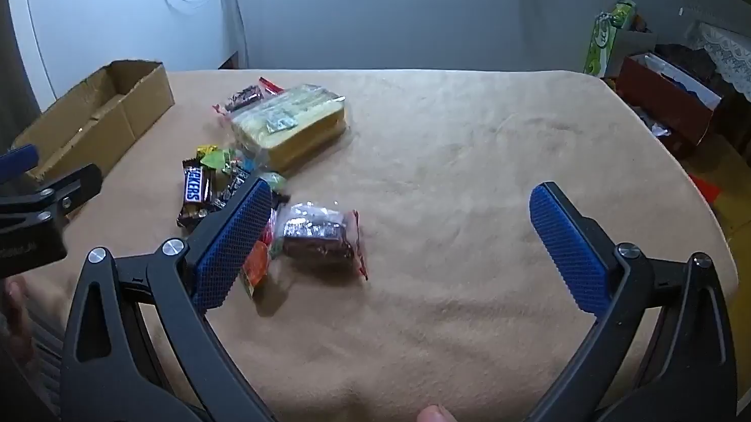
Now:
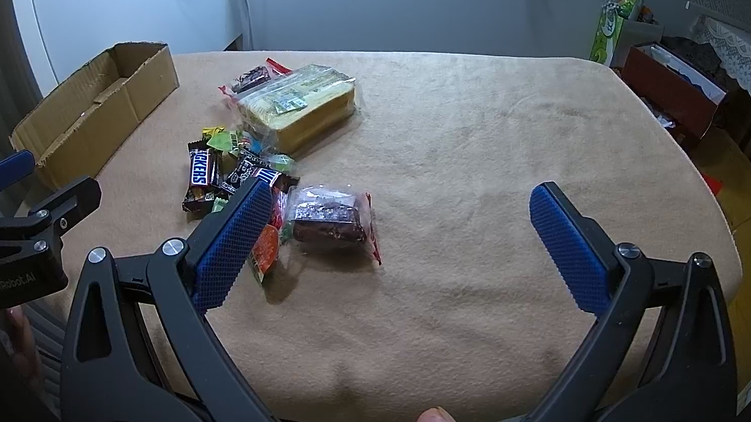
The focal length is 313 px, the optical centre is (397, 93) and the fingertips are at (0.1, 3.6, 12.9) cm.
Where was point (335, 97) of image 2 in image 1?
[325, 116]
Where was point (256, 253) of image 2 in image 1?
[247, 268]
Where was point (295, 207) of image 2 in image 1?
[285, 224]
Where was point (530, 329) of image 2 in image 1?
[516, 342]
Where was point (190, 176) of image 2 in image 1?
[185, 193]
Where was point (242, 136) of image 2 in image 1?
[234, 154]
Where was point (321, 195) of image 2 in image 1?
[310, 212]
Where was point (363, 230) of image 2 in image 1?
[350, 246]
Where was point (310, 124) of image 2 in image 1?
[300, 142]
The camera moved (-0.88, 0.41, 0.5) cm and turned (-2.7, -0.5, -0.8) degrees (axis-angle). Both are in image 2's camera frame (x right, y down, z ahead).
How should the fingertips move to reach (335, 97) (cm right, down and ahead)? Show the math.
Match in image 1: (325, 116)
Lens distortion: small
Corrected for the turn = (325, 116) rotated by (2.7, 0.5, 0.8) degrees = (328, 100)
Parallax in x = 328 - 335 = -7 px, too small to triangulate
Depth ≈ 30.5 cm
Right of the camera = (x - centre x) * depth / focal length = (335 - 397) * 30.5 / 313 = -6.0 cm
Down from the camera = (y - centre y) * depth / focal length = (97 - 93) * 30.5 / 313 = 0.4 cm
Offset = (right, down, depth) - fingertips = (-6.0, 0.4, 30.5) - (0.1, 3.6, 12.9) = (-6.1, -3.2, 17.6) cm
Between the fingers? no
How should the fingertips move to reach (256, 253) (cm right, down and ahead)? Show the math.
Match in image 1: (247, 268)
Lens distortion: too large to triangulate
Depth ≈ 16.4 cm
Right of the camera ≈ -8.9 cm
Down from the camera ≈ 10.1 cm
Offset = (right, down, depth) - fingertips = (-8.9, 10.1, 16.4) - (0.1, 3.6, 12.9) = (-9.0, 6.5, 3.5) cm
Between the fingers? no
